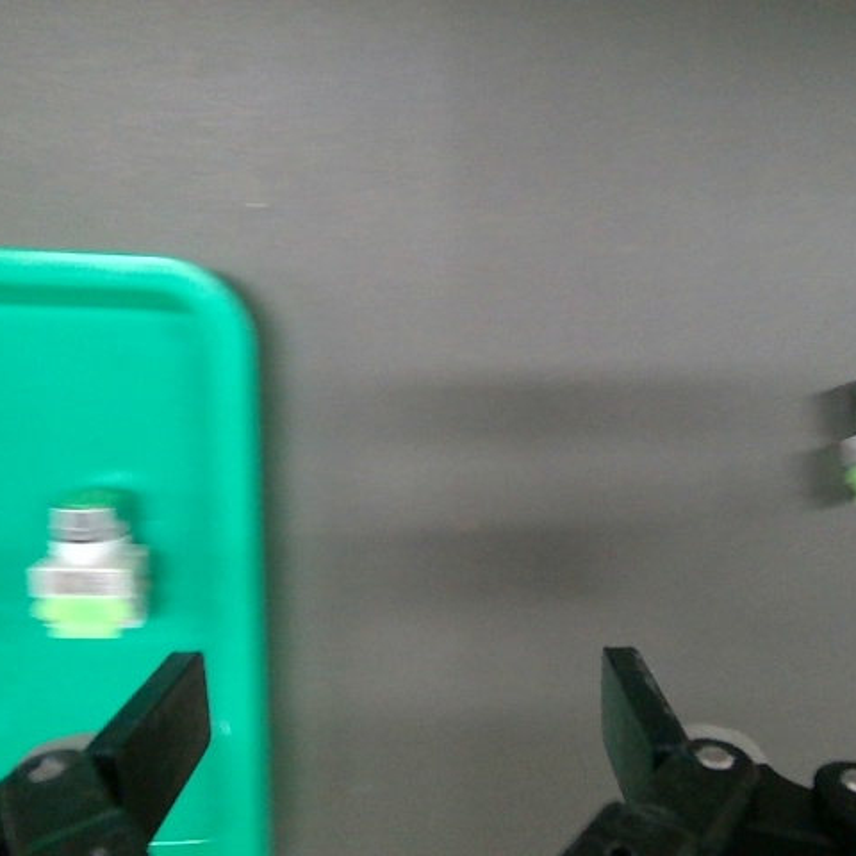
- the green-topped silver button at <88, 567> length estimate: 67 millimeters
